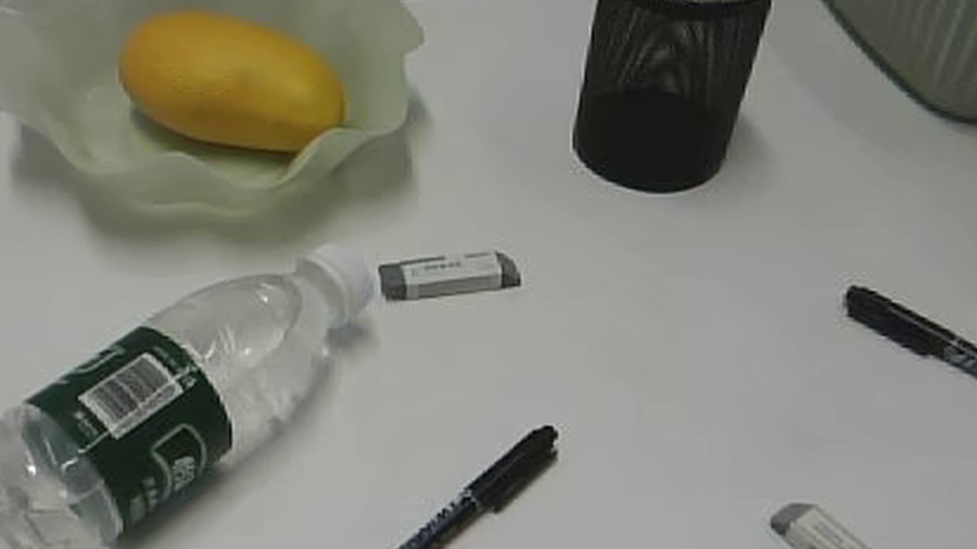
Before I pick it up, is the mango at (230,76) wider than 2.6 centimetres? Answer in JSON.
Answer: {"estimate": true}
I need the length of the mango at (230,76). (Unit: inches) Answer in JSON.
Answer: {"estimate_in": 4.4}
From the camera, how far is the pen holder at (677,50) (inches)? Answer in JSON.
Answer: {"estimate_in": 20.1}
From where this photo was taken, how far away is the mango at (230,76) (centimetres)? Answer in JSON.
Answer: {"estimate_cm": 54.3}
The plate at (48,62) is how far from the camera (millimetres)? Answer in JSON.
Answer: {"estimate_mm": 576}
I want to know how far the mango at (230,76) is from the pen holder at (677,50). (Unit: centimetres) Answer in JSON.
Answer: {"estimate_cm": 20.2}
